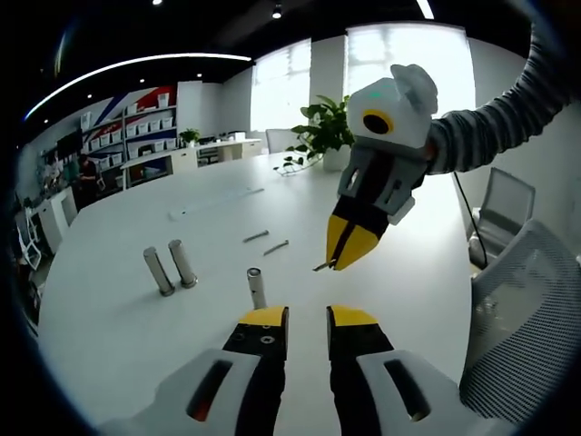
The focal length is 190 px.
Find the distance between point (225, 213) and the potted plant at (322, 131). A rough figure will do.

Roughly 55 centimeters.

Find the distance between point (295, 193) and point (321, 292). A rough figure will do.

Roughly 36 centimeters.

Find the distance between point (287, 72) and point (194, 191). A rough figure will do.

Roughly 354 centimeters.

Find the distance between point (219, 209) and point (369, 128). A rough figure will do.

Roughly 40 centimeters.

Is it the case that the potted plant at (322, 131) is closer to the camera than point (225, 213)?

no

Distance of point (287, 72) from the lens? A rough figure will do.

I'd estimate 283 centimeters.

